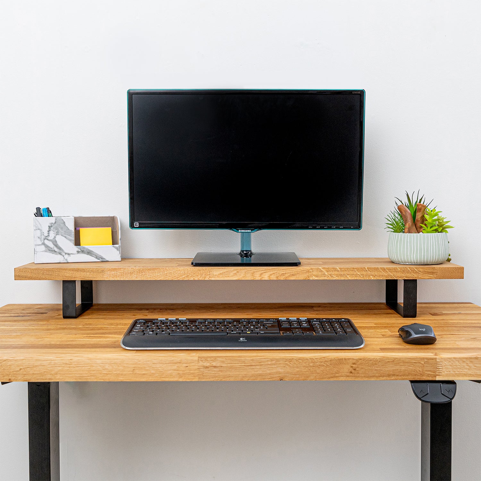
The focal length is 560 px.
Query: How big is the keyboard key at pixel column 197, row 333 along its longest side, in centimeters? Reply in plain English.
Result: At its longest, the keyboard key at pixel column 197, row 333 measures roughly 11.1 centimeters.
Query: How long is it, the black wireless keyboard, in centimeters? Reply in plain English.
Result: From one end to the other, the black wireless keyboard is roughly 46.2 centimeters.
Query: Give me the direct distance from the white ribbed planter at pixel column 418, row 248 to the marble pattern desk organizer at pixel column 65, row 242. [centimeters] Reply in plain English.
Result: The marble pattern desk organizer at pixel column 65, row 242 lies at a distance from the white ribbed planter at pixel column 418, row 248 of about 80.1 centimeters.
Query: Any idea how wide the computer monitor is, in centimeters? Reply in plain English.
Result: In reality, the computer monitor is 53.4 centimeters wide.
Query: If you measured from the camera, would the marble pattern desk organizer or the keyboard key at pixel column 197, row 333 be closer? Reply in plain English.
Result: Of the marble pattern desk organizer and the keyboard key at pixel column 197, row 333, the lower depth value goes to the keyboard key.
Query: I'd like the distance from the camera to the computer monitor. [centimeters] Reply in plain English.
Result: Measured from the camera, the computer monitor is 128.2 centimeters away.
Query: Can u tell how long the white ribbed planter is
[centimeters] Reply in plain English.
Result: The longest measurement of the white ribbed planter is around 13.5 centimeters.
